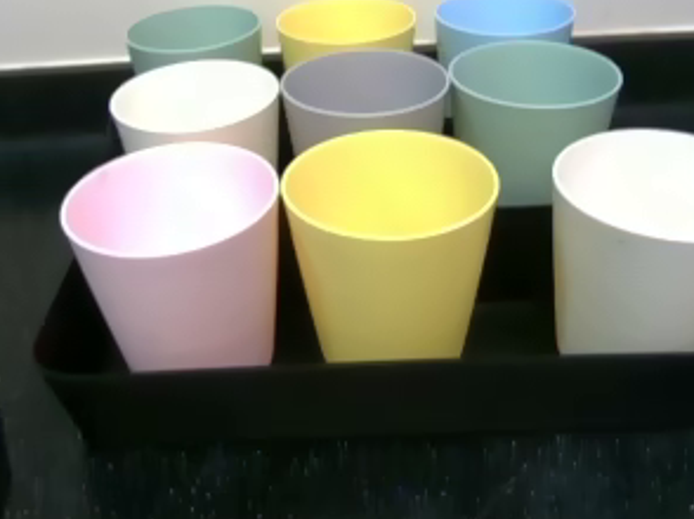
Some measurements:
> To bring the yellow cup at (390,241) to the pink cup at (173,258), should the robot move it toward the left or the right side of the image?
A. right B. left
B
> Is a gripper opening of 9 centimetres wide enough to fit around the yellow cup at (390,241)?
A. No B. Yes
B
> Hey, quick question: would the pink cup at (173,258) be too wide for the gripper if the fingers open to 3.4 centimetres?
A. Yes B. No
A
